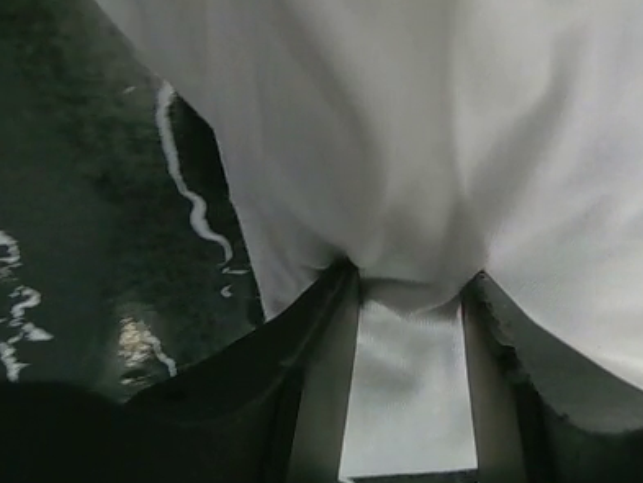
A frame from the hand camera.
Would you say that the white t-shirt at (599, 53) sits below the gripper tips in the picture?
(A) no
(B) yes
A

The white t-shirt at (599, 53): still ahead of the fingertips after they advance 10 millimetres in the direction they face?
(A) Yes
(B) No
A

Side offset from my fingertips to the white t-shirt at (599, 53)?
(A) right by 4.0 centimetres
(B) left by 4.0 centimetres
A

